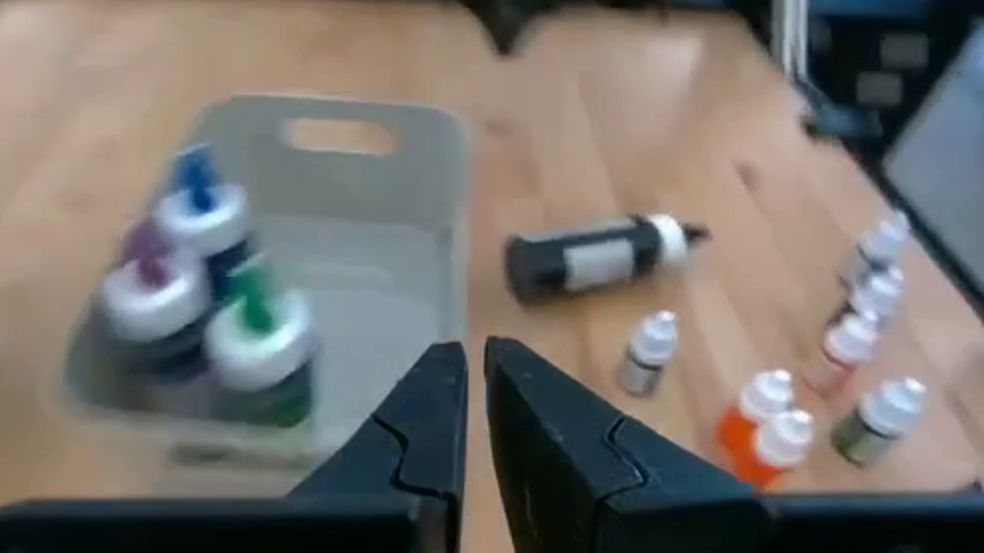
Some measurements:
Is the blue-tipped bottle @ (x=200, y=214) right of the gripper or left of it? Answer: left
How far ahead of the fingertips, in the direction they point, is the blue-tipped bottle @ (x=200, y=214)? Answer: 0.133 m
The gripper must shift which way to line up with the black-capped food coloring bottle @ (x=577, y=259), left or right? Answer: right
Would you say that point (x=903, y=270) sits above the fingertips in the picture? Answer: yes
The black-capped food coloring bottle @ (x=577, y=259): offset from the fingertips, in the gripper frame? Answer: right: 0.076 m, then down: 0.066 m, then forward: 0.214 m
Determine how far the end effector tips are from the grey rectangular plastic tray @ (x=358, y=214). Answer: 0.276 m
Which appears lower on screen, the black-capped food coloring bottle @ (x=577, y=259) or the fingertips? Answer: the fingertips
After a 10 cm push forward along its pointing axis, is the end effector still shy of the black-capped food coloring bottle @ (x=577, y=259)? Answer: yes
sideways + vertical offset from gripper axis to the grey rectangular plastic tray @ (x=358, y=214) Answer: left: 0.041 m, then down: 0.058 m
